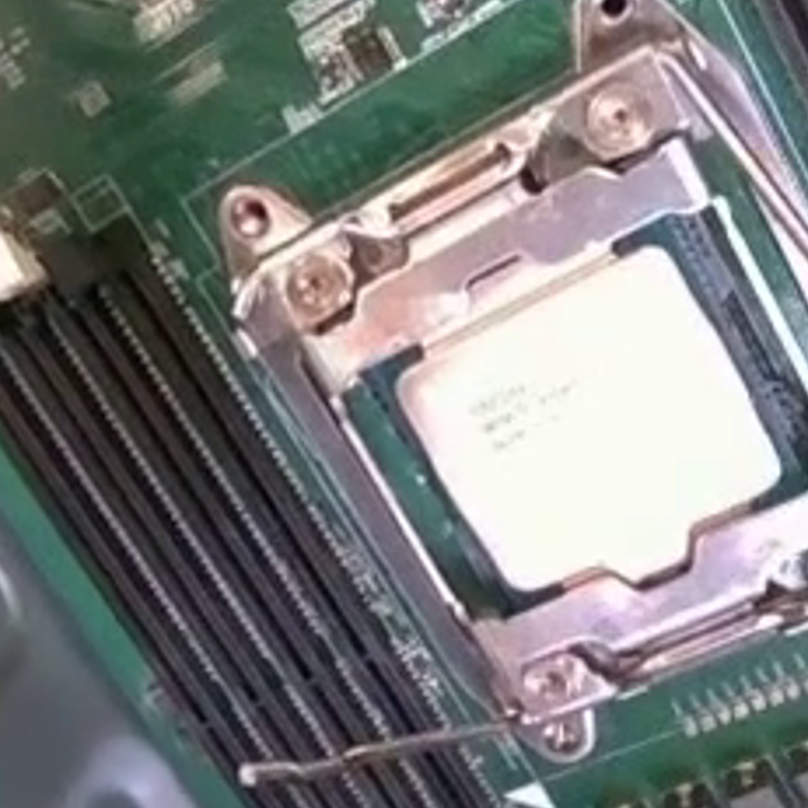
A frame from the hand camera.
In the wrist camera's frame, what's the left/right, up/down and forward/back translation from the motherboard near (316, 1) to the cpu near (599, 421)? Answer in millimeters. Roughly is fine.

Right by 39 millimeters; down by 56 millimeters; forward by 5 millimeters.

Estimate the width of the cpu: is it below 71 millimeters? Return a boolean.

True

